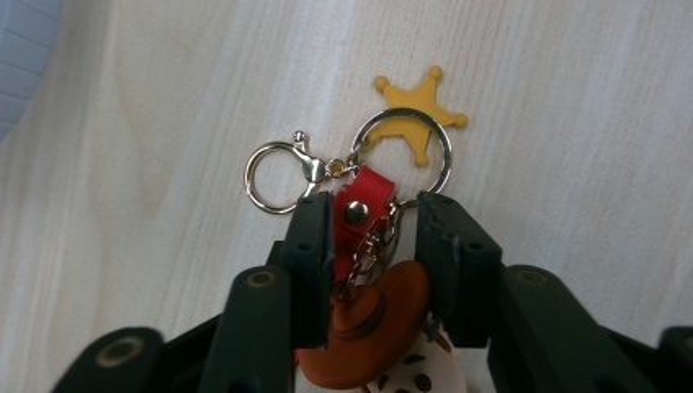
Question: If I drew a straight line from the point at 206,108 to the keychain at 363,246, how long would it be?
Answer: 69 mm

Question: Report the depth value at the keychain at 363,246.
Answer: 111 mm.

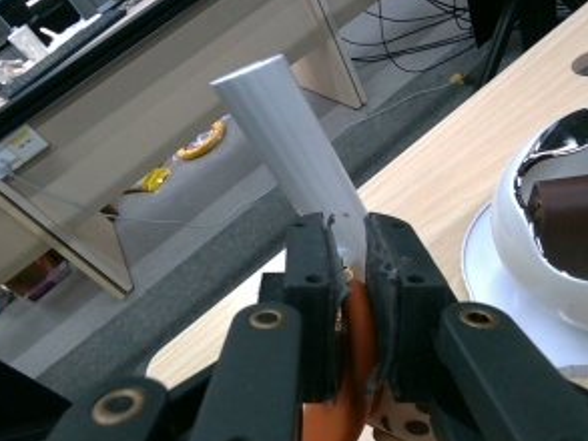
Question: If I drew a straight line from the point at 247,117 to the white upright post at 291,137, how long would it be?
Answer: 13 mm

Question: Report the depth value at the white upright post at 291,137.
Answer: 118 mm.

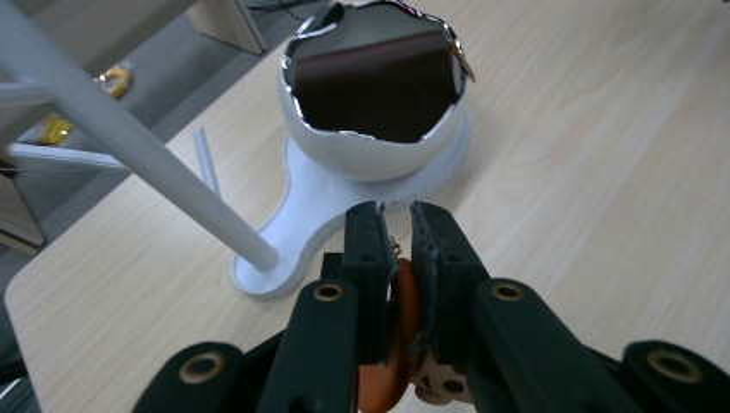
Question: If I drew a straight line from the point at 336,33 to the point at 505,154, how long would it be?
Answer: 157 mm

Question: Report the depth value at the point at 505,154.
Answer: 296 mm.

